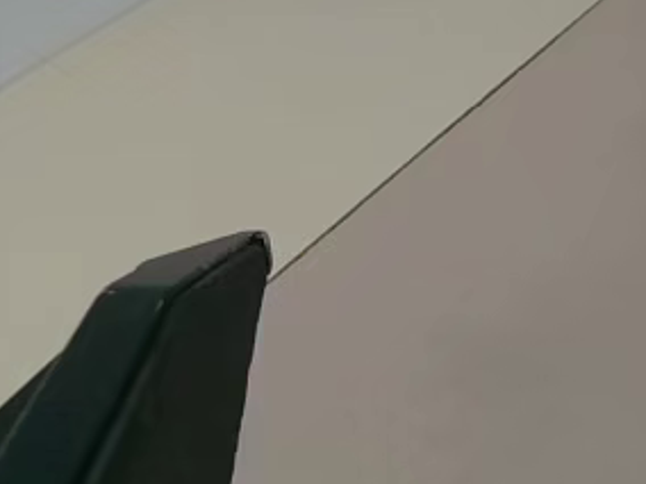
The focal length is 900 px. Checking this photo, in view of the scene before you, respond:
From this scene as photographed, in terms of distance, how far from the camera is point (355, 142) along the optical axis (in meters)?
0.406

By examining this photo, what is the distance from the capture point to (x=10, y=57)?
0.622 metres

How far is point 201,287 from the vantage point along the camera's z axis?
83 millimetres

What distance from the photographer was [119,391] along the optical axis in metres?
0.070

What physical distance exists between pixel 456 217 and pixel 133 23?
0.394m

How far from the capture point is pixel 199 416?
0.081 metres

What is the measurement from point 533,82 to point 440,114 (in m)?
0.046

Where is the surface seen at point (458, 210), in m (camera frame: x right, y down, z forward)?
(0.052, -0.013, 0.344)

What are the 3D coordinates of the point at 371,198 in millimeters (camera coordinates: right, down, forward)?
(21, -18, 369)

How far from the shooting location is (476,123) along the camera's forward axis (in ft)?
1.274

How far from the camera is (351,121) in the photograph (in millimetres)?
422

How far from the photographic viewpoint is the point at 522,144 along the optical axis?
14.32 inches

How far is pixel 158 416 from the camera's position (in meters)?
0.073

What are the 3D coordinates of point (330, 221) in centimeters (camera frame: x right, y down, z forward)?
(0.4, -0.9, 36.7)
